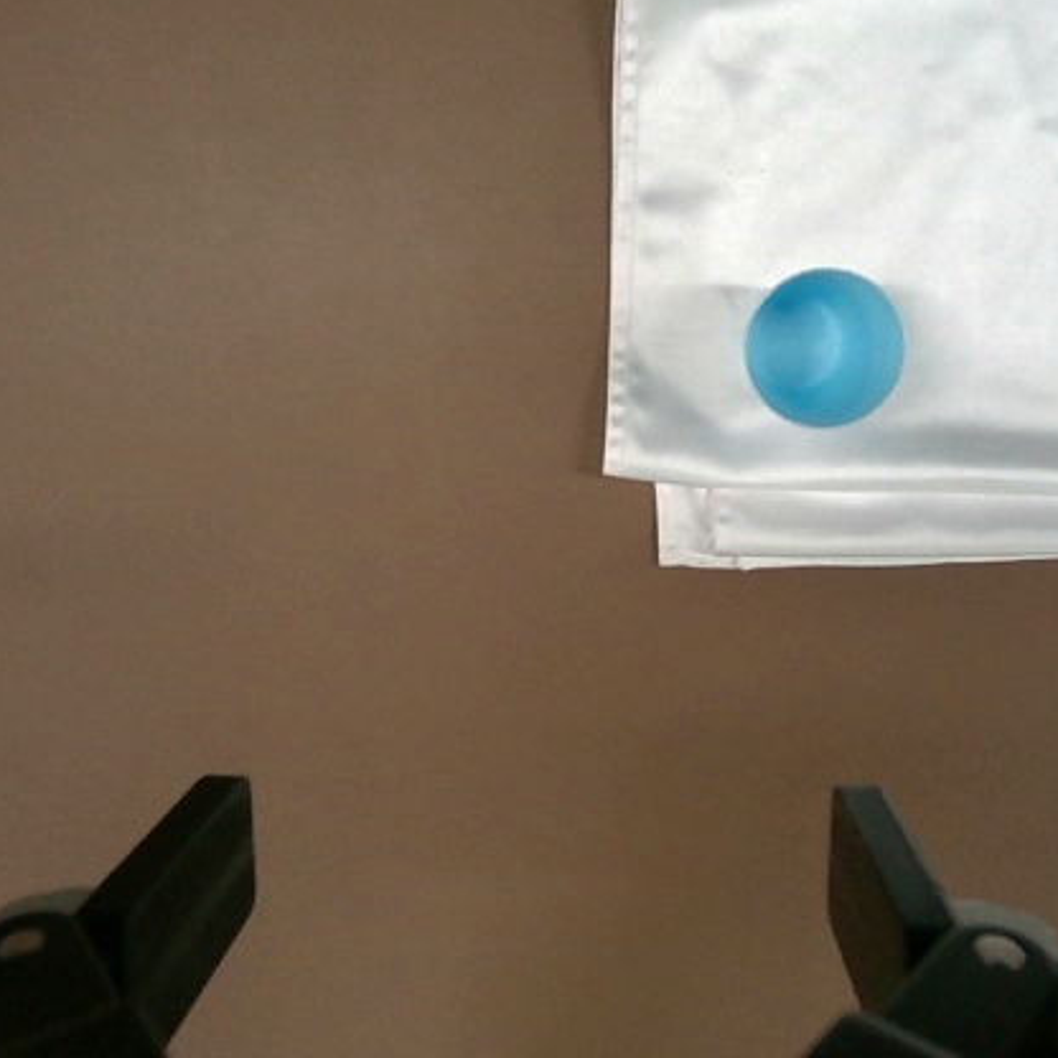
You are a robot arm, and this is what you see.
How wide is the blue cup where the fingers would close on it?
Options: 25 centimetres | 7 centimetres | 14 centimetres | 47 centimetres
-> 7 centimetres
